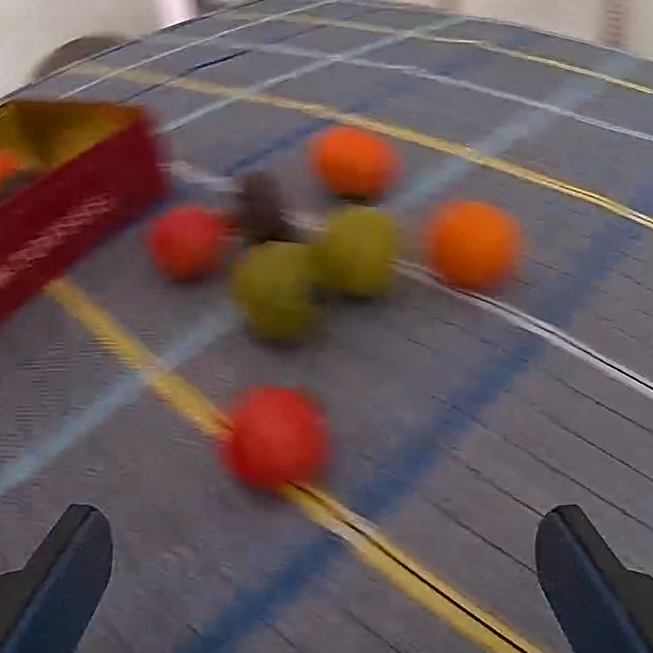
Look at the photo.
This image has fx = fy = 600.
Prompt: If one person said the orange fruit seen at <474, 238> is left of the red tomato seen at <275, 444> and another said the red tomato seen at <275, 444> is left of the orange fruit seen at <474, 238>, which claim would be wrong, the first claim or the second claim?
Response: the first claim

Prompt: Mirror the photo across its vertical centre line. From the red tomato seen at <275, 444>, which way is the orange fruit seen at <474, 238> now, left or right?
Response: left

